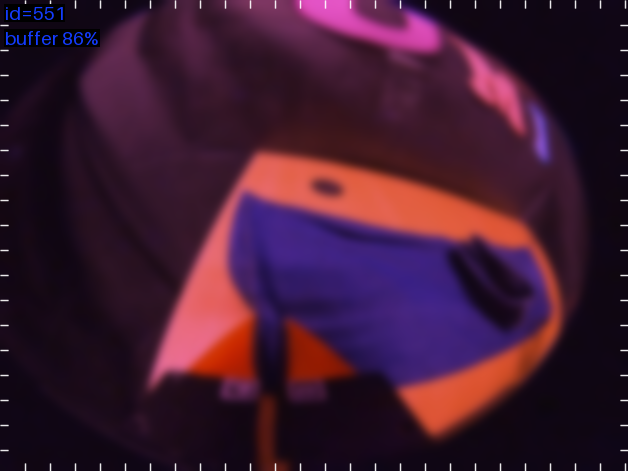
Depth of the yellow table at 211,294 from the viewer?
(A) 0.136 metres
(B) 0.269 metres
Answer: A
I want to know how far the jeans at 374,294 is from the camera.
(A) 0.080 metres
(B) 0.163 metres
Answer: B
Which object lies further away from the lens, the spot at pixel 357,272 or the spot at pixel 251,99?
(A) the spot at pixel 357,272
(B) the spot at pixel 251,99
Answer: B
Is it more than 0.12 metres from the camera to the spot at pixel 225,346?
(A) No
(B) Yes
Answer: A
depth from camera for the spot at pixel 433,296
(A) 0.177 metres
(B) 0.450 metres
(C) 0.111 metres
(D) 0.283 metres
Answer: A
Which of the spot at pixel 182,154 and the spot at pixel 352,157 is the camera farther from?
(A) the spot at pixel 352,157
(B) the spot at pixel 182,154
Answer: A
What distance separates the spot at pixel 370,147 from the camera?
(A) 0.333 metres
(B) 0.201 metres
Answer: A
